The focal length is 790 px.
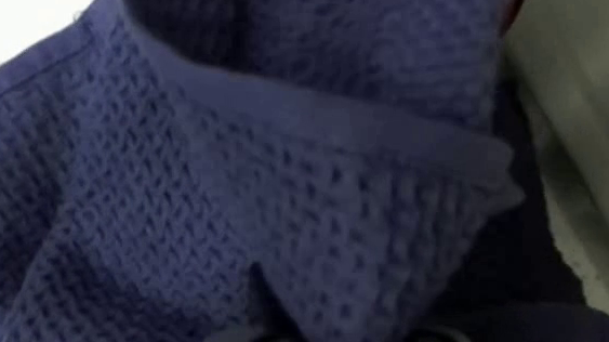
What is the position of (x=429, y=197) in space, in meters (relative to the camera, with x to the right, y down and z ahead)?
(0.019, 0.004, 0.126)

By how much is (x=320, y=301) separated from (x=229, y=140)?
0.102 feet

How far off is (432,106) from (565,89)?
4.33 inches

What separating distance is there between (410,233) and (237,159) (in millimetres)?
31

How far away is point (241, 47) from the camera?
15.6 centimetres

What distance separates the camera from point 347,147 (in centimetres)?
12.4

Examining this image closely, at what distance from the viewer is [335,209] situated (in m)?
0.126

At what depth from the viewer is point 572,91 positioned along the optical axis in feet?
0.788

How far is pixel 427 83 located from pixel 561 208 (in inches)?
5.14

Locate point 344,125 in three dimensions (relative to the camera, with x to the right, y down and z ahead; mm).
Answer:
(6, -7, 125)

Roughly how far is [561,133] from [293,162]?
141mm

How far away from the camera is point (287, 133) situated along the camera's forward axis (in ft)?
0.420

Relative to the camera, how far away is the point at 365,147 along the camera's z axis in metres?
0.124

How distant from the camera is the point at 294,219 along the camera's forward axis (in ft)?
0.425

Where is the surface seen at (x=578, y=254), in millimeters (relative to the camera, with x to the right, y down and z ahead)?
(84, 27, 265)

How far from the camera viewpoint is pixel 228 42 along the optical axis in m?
0.155

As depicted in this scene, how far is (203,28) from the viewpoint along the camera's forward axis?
0.492 ft
